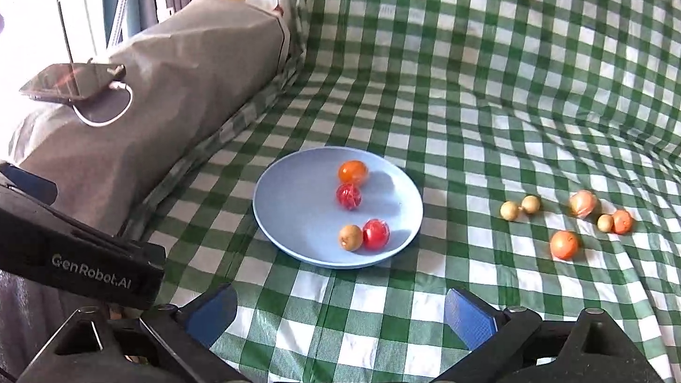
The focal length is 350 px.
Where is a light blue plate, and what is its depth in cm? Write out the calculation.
Pixel: (299, 213)
Opposite edges: (255, 187), (419, 227)
Span in the image = sqrt((419 - 255)**2 + (227 - 187)**2) = 169 px
True span ~ 19.7 cm
Distance from the camera = focal length * true span / span in the image = 350 * 19.7 / 169 = 40.8 cm
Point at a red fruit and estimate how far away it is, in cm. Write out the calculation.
Pixel: (375, 230)
Opposite edges: (376, 218), (376, 249)
Span in the image = 249 - 218 = 31 px
True span ~ 3.4 cm
Distance from the camera = focal length * true span / span in the image = 350 * 3.4 / 31 = 38.4 cm
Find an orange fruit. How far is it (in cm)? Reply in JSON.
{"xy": [563, 245], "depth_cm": 37.8}
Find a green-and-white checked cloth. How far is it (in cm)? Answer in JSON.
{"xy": [482, 46], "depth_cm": 61.9}
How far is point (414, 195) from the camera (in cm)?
42.6
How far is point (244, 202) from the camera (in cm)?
42.6
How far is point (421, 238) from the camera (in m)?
0.40
